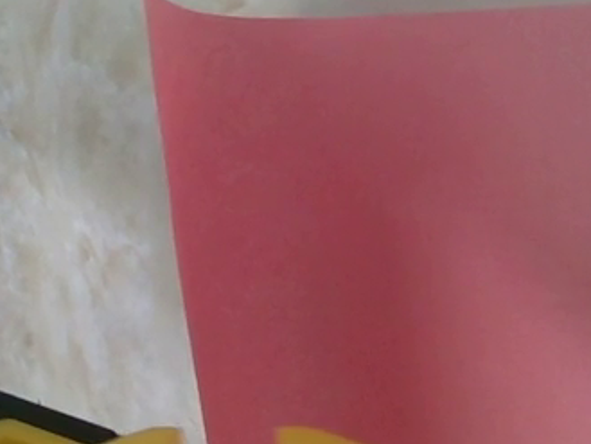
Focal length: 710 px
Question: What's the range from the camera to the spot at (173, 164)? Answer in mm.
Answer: Close to 207 mm.

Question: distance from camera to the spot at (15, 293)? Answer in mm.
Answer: Depth: 370 mm.

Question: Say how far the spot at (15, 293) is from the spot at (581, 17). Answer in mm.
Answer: Roughly 335 mm in a straight line.

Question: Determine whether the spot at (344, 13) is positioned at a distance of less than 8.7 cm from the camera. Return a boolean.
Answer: False

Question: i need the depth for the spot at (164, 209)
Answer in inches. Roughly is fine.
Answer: About 9 in from the camera.

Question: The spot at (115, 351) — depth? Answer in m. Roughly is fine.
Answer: I'd estimate 0.27 m.

